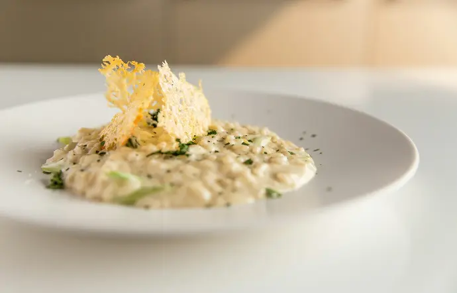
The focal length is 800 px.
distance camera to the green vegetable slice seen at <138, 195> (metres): 0.392
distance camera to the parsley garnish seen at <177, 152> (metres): 0.433
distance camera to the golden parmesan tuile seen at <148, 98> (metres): 0.453
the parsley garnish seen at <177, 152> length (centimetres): 2.8
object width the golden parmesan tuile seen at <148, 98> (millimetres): 62
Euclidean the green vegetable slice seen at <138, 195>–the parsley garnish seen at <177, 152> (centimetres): 4.9
